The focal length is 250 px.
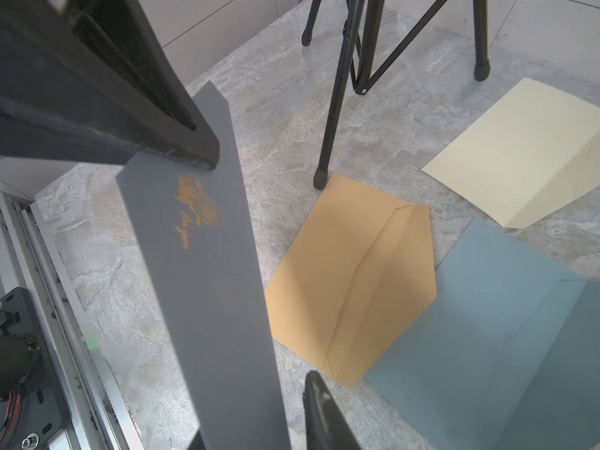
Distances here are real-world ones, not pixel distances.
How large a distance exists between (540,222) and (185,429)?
0.446 m

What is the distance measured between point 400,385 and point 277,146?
32.9cm

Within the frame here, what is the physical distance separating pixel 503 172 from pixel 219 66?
0.505 meters

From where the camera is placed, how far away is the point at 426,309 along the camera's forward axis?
283 mm

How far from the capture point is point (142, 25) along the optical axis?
8.2 cm

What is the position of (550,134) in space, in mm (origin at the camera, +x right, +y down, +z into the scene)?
(320, -108, 372)

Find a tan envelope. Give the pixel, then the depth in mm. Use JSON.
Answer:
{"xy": [351, 280], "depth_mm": 300}

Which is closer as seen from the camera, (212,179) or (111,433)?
(212,179)

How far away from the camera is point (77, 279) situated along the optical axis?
31.8cm

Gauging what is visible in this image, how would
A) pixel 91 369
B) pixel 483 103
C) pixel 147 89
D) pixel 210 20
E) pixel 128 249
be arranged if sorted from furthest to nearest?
pixel 210 20, pixel 483 103, pixel 128 249, pixel 91 369, pixel 147 89

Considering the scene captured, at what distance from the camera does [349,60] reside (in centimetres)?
27.9

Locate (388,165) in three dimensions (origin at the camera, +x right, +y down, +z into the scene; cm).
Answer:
(12.0, -7.5, 37.0)

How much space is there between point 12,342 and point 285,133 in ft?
1.425

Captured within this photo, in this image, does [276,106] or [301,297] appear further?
[276,106]

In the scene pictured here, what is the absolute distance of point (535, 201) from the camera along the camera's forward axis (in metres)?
0.332

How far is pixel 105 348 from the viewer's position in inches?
10.88

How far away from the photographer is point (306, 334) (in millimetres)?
275

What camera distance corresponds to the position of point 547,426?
0.236 meters
